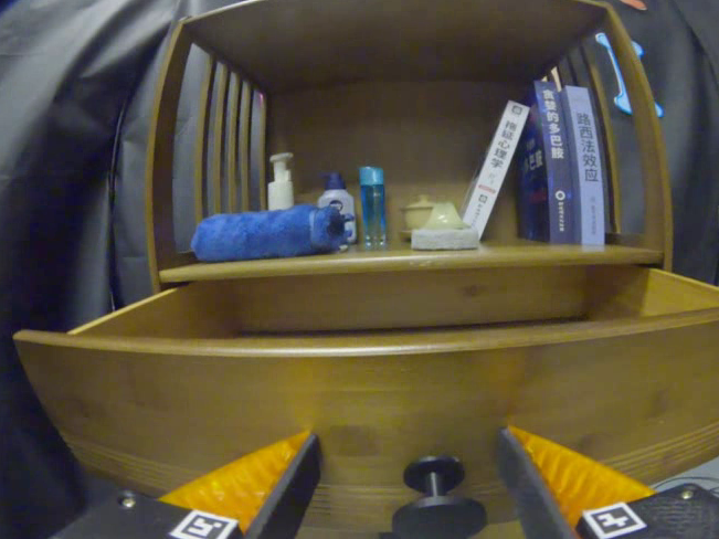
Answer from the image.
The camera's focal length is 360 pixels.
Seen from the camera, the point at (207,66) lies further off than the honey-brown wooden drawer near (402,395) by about 27.6 cm.
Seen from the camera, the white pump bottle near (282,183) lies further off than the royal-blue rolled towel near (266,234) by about 20.5 cm.
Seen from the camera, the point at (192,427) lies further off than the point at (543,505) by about 7.8 cm.
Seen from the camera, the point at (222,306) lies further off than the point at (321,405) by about 27.9 cm.
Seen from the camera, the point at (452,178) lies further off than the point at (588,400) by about 49.8 cm.
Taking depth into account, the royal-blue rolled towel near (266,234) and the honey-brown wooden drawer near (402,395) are 28.8 cm apart.
